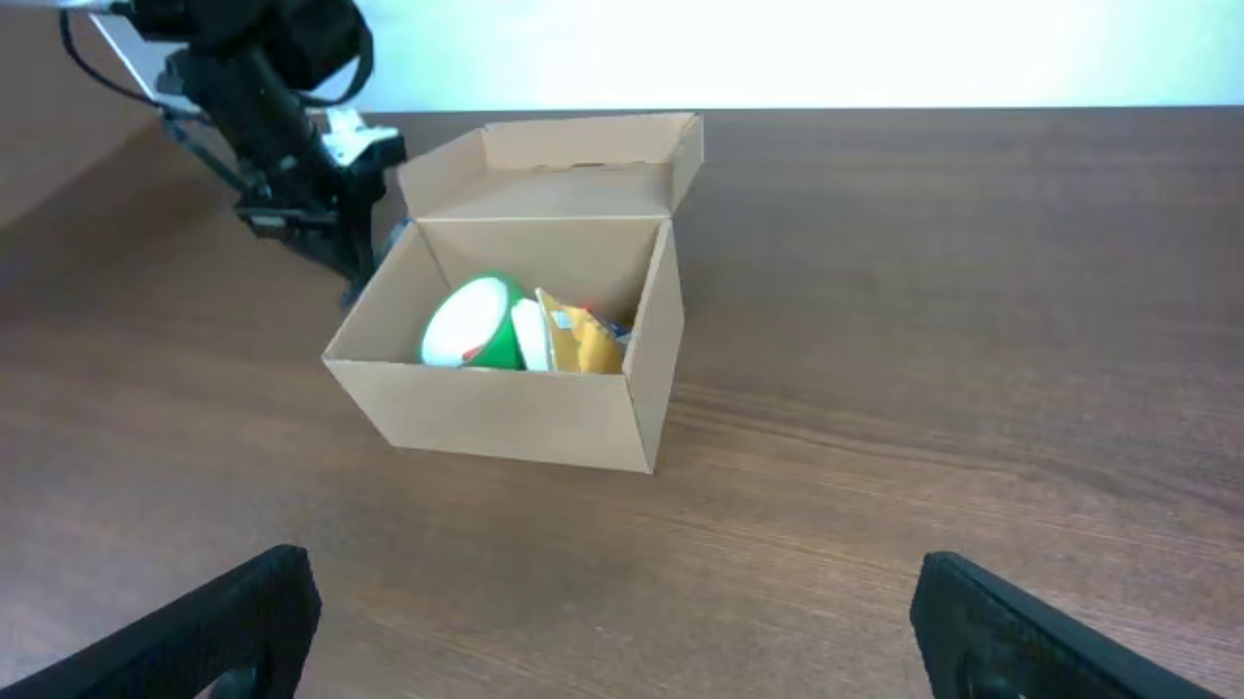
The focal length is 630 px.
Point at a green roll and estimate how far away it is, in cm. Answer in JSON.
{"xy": [469, 336], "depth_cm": 40.7}
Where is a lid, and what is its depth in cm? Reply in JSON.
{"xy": [603, 166], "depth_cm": 54.0}
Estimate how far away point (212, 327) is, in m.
0.588
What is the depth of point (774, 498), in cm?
37.5
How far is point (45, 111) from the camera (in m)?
0.854
